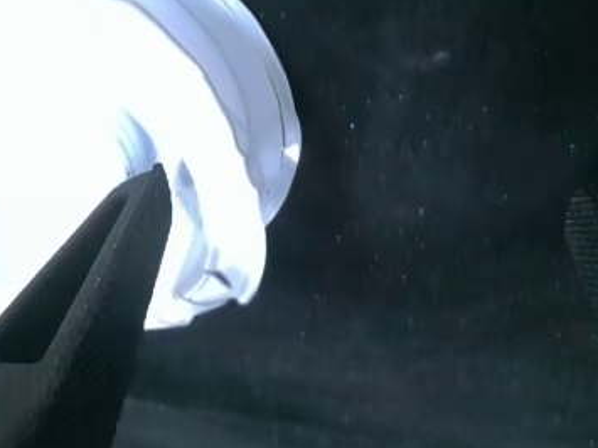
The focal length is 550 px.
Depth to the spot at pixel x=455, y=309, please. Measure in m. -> That's 0.163m.
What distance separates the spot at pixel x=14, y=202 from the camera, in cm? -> Roughly 13.9cm from the viewpoint.
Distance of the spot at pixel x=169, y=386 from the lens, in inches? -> The spot at pixel x=169, y=386 sits about 8.6in away.
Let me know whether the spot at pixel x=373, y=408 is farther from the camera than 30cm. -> No
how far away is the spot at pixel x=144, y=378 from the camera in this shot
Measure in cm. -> 21.8cm from the camera.
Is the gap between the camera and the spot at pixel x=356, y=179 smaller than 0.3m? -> Yes
